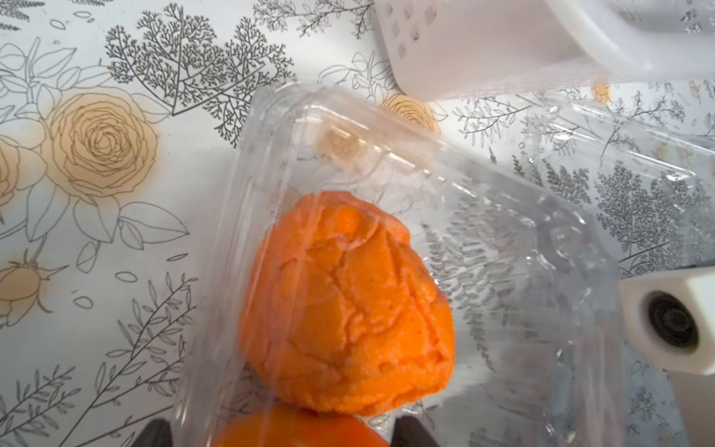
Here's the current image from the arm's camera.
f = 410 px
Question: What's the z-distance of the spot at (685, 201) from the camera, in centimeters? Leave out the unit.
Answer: 34.7

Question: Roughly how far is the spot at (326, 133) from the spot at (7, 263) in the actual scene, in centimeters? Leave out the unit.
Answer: 13.4

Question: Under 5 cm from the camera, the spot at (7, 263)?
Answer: no

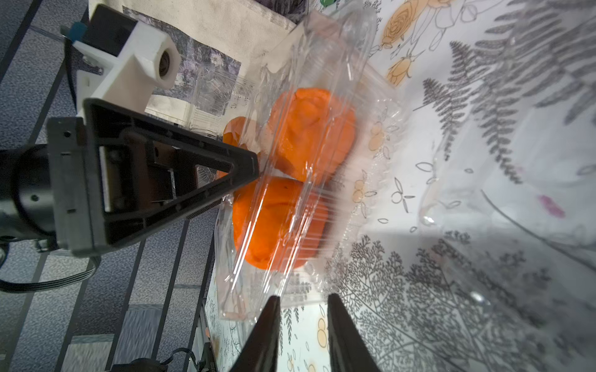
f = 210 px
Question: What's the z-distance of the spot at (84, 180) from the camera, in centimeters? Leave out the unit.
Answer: 9.1

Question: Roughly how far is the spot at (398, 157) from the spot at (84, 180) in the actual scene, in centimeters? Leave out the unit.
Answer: 15.8

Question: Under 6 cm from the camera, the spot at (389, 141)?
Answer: no

